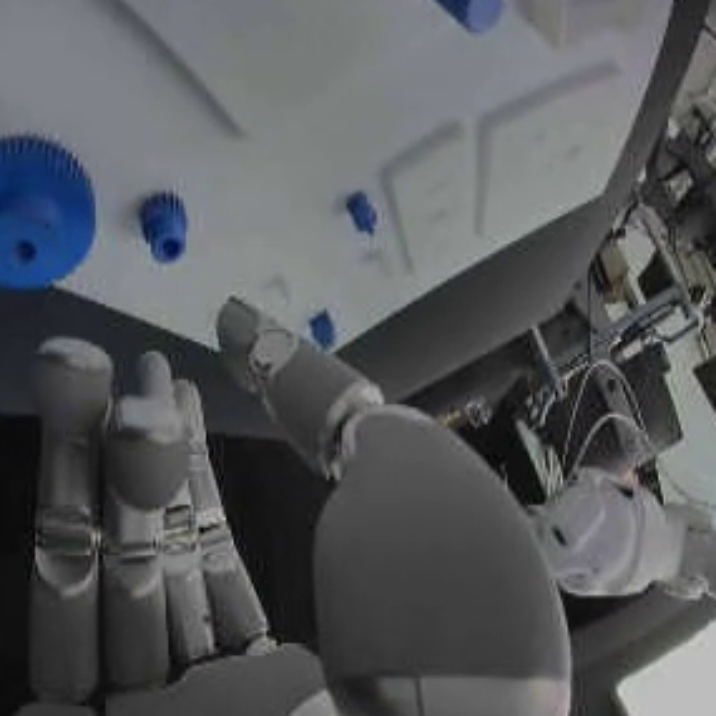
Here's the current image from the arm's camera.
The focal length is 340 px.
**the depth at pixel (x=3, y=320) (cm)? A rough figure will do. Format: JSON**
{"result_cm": 12}

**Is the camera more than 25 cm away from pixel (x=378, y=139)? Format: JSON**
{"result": false}

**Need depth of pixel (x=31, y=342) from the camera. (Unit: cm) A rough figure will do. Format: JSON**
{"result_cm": 14}

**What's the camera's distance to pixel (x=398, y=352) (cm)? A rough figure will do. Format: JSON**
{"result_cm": 48}

